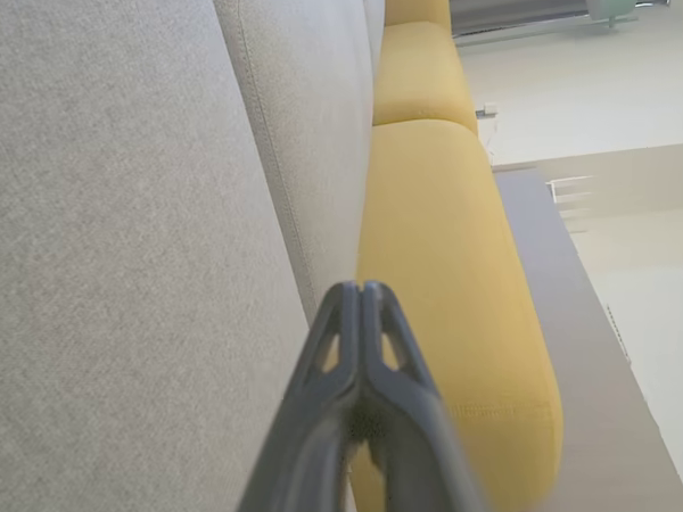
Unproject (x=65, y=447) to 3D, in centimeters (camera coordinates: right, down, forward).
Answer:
(-9.3, 6.5, 18.9)

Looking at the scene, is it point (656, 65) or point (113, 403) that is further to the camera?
point (656, 65)

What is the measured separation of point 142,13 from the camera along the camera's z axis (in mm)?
270

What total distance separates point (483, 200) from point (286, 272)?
0.899 m

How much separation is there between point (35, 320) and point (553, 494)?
3.309 feet

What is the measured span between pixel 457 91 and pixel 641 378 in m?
1.067

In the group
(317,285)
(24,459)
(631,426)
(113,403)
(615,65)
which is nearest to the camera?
(24,459)

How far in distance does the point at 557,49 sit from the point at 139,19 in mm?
3201

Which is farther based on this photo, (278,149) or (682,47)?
(682,47)

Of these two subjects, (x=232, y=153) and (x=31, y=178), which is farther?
(x=232, y=153)

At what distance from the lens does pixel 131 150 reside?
244 mm

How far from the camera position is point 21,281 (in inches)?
6.94

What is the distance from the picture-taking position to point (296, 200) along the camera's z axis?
27.03 inches

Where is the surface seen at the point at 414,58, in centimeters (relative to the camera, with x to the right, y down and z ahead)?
(28.9, -78.0, 217.8)

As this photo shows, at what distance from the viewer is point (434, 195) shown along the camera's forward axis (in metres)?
1.303

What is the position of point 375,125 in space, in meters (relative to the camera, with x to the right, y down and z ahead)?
(0.108, -0.420, 1.788)

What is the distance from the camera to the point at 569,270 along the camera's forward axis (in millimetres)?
1488

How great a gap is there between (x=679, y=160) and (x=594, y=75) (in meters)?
0.820

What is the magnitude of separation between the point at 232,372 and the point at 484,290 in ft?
2.455

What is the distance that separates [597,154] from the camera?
1.974 meters

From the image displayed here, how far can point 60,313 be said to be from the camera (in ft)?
0.628

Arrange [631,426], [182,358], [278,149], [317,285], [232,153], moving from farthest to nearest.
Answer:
[631,426]
[317,285]
[278,149]
[232,153]
[182,358]

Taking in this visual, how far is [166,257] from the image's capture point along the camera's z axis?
0.861 feet
